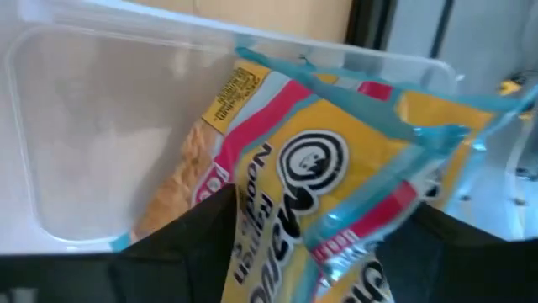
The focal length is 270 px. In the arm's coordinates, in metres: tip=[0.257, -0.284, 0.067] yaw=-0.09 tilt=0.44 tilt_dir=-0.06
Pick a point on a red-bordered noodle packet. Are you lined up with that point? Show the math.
Red-bordered noodle packet: at (310, 185)
Spot straight below the gripper: (232, 143)
Error right in the image ≈ -0.008 m, after correcting for the viewing angle (in raw pixels, the point is right of the landing spot)
Error up in the image ≈ 0.017 m, after correcting for the viewing angle (in raw pixels, the point is below the landing spot)
Image right, in the arm's axes = (cos(yaw), sin(yaw)) = (cos(-0.09), sin(-0.09)) = (0.996, -0.090)
Image up, in the arm's axes = (-sin(yaw), cos(yaw)) = (0.090, 0.996)
Move = error right * image right + error up * image up = -0.008 * (0.996, -0.090) + 0.017 * (0.090, 0.996) = (-0.006, 0.018) m
New position = tip + move = (0.257, -0.284) + (-0.006, 0.018) = (0.251, -0.266) m
Length of the move = sqrt((-0.006)^2 + 0.018^2) = 0.019 m
Lined up (within 0.02 m)? 0.019 < 0.02, so yes
